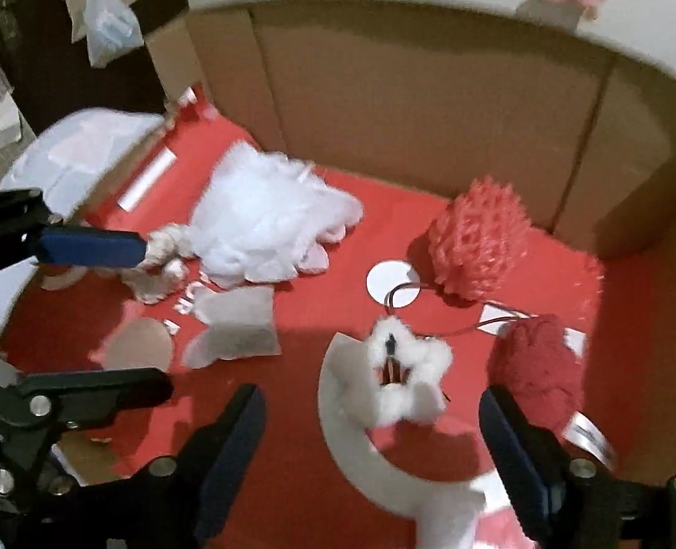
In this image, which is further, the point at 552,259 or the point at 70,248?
the point at 552,259

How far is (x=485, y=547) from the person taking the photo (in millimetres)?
140

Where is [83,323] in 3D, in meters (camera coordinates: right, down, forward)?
(-0.177, 0.031, 0.220)

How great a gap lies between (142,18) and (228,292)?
4.892ft

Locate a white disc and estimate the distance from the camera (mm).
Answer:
[393,284], 230 mm

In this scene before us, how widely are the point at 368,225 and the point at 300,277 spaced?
0.060m

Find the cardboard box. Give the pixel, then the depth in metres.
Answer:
(435, 83), 0.198 metres

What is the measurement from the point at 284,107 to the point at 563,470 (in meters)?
0.279

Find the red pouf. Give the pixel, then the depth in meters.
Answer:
(478, 240), 0.181 meters

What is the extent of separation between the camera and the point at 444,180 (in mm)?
254

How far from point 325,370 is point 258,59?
216 mm

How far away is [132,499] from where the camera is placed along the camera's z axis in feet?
0.219

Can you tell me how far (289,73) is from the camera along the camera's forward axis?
24.0 centimetres

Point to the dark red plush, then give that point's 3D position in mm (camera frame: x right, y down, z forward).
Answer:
(540, 377), at (97, 49, 161)

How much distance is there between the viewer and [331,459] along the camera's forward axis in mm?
178

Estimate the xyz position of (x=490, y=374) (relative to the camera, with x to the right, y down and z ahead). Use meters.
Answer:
(0.082, 0.055, 0.192)

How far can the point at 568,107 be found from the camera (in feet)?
0.533

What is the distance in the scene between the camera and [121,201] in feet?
0.784

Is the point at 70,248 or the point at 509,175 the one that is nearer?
the point at 70,248

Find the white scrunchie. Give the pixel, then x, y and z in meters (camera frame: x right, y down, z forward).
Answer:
[404,377], at (0.033, 0.052, 0.187)

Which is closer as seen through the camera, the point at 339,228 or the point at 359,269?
the point at 339,228

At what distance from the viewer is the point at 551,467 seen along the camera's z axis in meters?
0.070
